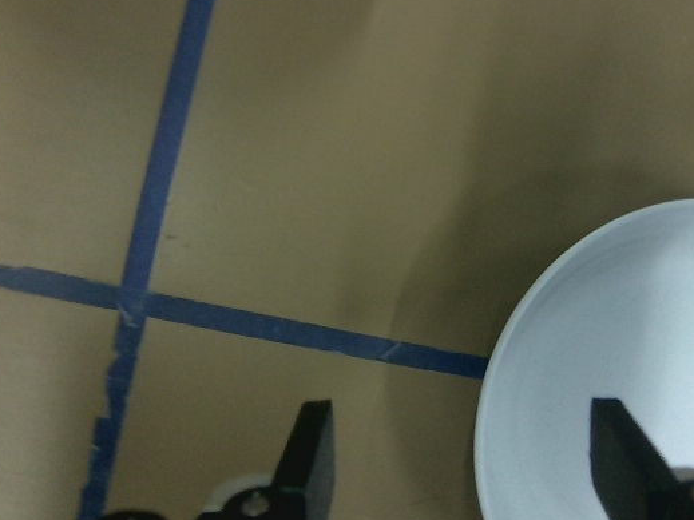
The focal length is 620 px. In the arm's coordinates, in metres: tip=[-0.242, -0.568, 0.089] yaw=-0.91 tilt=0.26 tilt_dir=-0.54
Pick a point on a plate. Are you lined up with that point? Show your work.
Plate: at (691, 310)
Where the gripper would land: (383, 340)
Offset right in the picture ≈ 0.146 m
Offset up in the picture ≈ 0.003 m
Picture right, in the arm's axes = (cos(yaw), sin(yaw)) = (cos(-0.91), sin(-0.91)) = (0.614, -0.790)
Picture up, in the arm's axes = (-sin(yaw), cos(yaw)) = (0.790, 0.614)
Move = offset right × picture right + offset up × picture up = 0.146 × (0.614, -0.790) + 0.003 × (0.790, 0.614) = (0.092, -0.113) m
Target = tip + move = (-0.242, -0.568) + (0.092, -0.113) = (-0.150, -0.681) m
Length of the move = √(0.092² + (-0.113)²) = 0.146 m
Lined up (within 0.02 m)? 0.146 ≥ 0.02, so no
